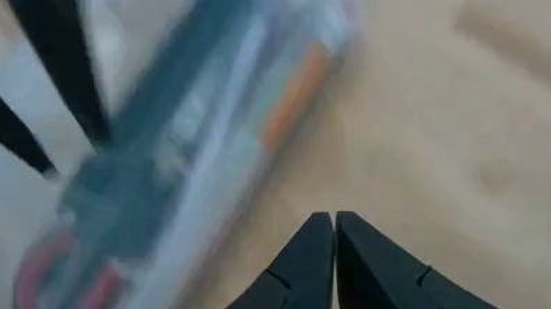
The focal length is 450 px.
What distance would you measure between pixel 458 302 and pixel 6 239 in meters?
0.266

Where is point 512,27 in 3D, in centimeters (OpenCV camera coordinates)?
(7.9, -4.2, 14.6)

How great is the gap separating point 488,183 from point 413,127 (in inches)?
1.24

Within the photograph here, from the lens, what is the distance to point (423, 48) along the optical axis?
0.528ft

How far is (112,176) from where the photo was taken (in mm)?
217

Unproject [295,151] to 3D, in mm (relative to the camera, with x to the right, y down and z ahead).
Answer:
(8, -1, 178)

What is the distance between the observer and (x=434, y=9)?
0.162 meters

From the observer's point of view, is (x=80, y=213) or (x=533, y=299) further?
(x=80, y=213)

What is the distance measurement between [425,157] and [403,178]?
10 mm

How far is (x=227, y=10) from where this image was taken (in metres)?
0.200

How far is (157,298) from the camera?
0.635 feet

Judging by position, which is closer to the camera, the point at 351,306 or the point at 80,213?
the point at 351,306

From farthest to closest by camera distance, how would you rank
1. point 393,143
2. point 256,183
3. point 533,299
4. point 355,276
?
1. point 256,183
2. point 393,143
3. point 533,299
4. point 355,276

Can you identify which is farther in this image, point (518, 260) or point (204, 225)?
point (204, 225)

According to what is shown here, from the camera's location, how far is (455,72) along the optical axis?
0.501ft

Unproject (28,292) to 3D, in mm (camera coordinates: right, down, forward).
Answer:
(-127, 71, 238)

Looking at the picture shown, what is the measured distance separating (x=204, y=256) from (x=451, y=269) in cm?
9.7

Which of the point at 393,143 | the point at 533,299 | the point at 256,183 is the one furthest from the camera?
the point at 256,183

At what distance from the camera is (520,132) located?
13.7cm

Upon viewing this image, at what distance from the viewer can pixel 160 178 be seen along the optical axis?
202 mm

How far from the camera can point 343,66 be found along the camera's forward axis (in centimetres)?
17.6

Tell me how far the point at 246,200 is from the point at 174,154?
4.1 centimetres

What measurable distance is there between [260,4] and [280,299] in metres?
0.155
